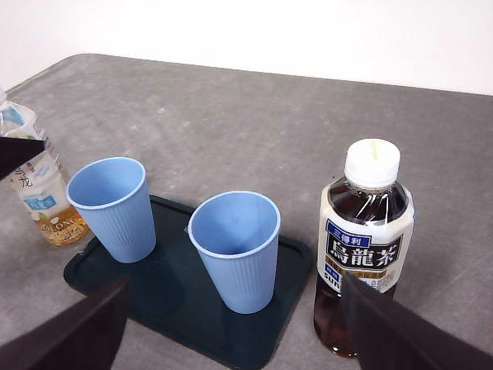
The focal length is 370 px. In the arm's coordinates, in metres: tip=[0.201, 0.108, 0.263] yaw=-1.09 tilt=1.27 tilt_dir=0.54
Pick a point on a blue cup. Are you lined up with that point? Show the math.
Blue cup: at (108, 193)
Where the gripper would land if it went straight down: below the image
Offset right in the image ~ -0.174 m
Offset up in the image ~ 0.265 m
Image right, in the arm's axes = (cos(yaw), sin(yaw)) = (cos(-1.09), sin(-1.09)) = (0.462, -0.887)
Image up, in the arm's axes = (-sin(yaw), cos(yaw)) = (0.887, 0.462)
Move = offset right * image right + offset up * image up = -0.174 * (0.462, -0.887) + 0.265 * (0.887, 0.462) = (0.155, 0.277) m
New position = tip + move = (0.201, 0.108) + (0.155, 0.277) = (0.356, 0.385) m
Length of the move = sqrt(0.155**2 + 0.277**2) = 0.317 m
Lined up (within 0.02 m)? 0.317 >= 0.02, so no
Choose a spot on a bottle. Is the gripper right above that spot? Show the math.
Bottle: at (367, 210)
Where the gripper would land if it went straight down: below the image
Offset right in the image ~ 0.072 m
Offset up in the image ~ 0.102 m
Image right, in the arm's axes = (cos(yaw), sin(yaw)) = (cos(-1.09), sin(-1.09)) = (0.462, -0.887)
Image up, in the arm's axes = (-sin(yaw), cos(yaw)) = (0.887, 0.462)
Move = offset right * image right + offset up * image up = 0.072 * (0.462, -0.887) + 0.102 * (0.887, 0.462) = (0.124, -0.017) m
New position = tip + move = (0.201, 0.108) + (0.124, -0.017) = (0.325, 0.091) m
Length of the move = sqrt(0.124**2 + (-0.017)**2) = 0.125 m
Lined up (within 0.02 m)? 0.125 >= 0.02, so no
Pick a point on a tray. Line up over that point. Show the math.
Tray: at (176, 301)
Where the gripper would land if it went straight down: below the image
Offset right in the image ~ -0.101 m
Offset up in the image ~ 0.164 m
Image right, in the arm's axes = (cos(yaw), sin(yaw)) = (cos(-1.09), sin(-1.09)) = (0.462, -0.887)
Image up, in the arm's axes = (-sin(yaw), cos(yaw)) = (0.887, 0.462)
Move = offset right * image right + offset up * image up = -0.101 * (0.462, -0.887) + 0.164 * (0.887, 0.462) = (0.099, 0.165) m
New position = tip + move = (0.201, 0.108) + (0.099, 0.165) = (0.300, 0.273) m
Length of the move = sqrt(0.099**2 + 0.165**2) = 0.192 m
Lined up before moving (within 0.02 m)? 0.192 >= 0.02, so no
